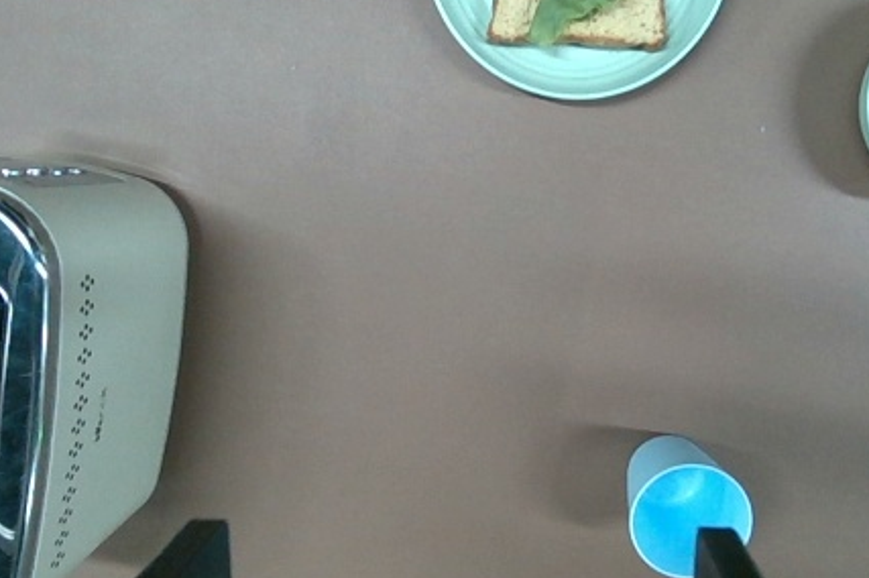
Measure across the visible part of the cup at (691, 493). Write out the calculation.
Physical size ≈ 7.4 cm
Endpoints: (632, 532), (724, 473)
Size in the image = √((724 − 632)² + (532 − 473)²) = 109 px
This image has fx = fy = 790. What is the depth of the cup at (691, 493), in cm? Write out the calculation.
Depth = focal length × physical size / size in the image = 790 × 7.4 / 109 = 53.6 cm
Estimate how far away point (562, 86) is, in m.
0.529
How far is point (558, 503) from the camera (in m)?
0.580
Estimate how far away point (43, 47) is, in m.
0.538
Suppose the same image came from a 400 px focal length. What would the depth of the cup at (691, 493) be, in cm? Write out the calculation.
Depth = focal length × physical size / size in the image = 400 × 7.4 / 109 = 27.2 cm
